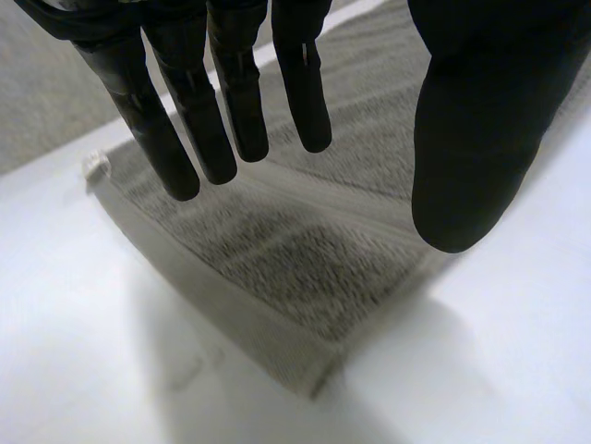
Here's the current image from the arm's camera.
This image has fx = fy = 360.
1. which of pixel 58,102 and pixel 19,258 does the camera see from farther away
Probably pixel 58,102.
2. Looking at this photo, what's the depth of pixel 35,214?
It's roughly 33.6 centimetres from the lens.
3. Tell me the distance from the viewpoint to pixel 26,63.
Somewhere near 51.8 centimetres.
